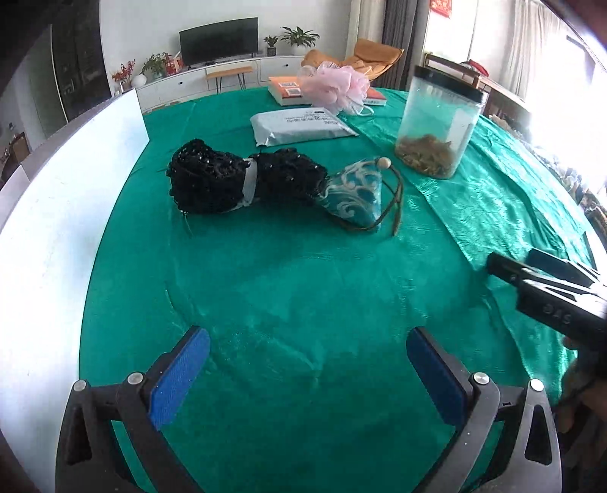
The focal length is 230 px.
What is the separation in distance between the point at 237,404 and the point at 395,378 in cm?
8.6

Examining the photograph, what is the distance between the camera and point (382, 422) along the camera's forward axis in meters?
0.10

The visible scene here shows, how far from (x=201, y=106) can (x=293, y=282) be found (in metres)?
0.43

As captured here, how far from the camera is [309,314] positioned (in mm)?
133

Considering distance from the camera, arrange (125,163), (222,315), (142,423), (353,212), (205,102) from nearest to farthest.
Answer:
1. (142,423)
2. (222,315)
3. (353,212)
4. (125,163)
5. (205,102)

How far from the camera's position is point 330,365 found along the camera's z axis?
116mm

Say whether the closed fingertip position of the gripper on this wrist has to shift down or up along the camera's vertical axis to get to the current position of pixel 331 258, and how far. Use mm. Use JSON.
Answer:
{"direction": "up", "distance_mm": 36}

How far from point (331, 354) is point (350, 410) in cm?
3.3

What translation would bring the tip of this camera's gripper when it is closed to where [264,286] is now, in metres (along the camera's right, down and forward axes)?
(-0.026, -0.019, 0.012)

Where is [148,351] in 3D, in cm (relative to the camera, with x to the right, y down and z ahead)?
(-9.7, 5.5, 11.1)

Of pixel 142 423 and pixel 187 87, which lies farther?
pixel 187 87

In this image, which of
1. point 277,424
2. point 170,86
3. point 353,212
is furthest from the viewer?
point 170,86

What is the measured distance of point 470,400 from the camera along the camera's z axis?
0.05m

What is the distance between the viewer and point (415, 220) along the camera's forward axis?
183 mm

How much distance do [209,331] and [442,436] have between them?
149 mm

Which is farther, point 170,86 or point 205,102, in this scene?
point 170,86

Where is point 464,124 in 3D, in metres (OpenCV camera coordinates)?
(0.164, -0.143, 0.174)

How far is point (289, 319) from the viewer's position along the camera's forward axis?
13.1 cm

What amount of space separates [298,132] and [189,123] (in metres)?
0.21

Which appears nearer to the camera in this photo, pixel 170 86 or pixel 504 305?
pixel 504 305

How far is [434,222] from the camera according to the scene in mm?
184

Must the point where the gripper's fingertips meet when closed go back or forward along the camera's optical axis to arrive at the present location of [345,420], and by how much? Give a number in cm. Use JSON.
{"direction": "back", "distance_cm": 3.2}

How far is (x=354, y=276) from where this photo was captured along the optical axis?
0.15m

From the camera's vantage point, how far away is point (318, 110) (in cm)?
28.5

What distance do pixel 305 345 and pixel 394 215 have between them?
0.13 meters

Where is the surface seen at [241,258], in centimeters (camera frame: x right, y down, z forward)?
(-4.4, -0.2, 15.4)

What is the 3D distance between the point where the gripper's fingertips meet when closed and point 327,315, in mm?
12
